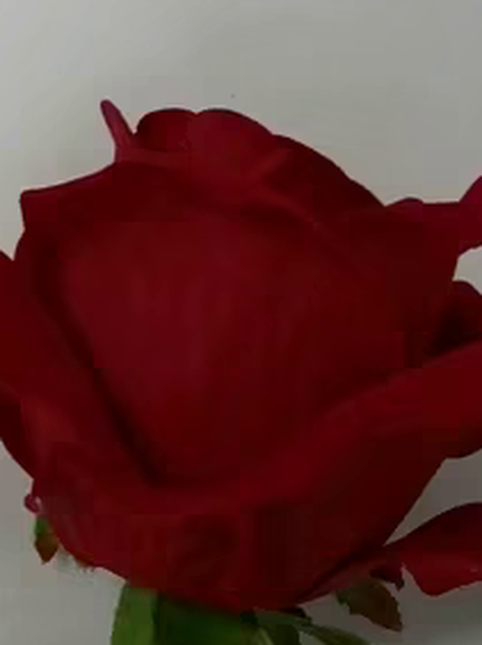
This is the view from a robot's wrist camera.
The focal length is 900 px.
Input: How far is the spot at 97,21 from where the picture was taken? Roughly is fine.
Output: 0.18 meters.
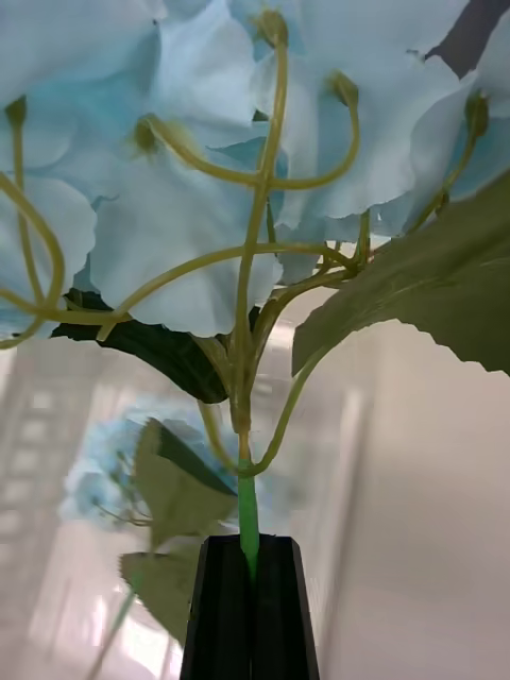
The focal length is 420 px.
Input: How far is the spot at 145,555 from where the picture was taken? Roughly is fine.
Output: 0.33 meters.
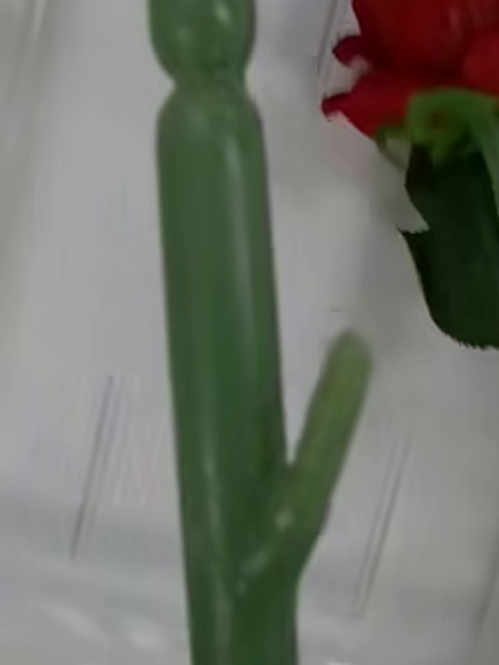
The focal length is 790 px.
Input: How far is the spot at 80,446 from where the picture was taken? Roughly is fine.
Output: 0.29 meters.
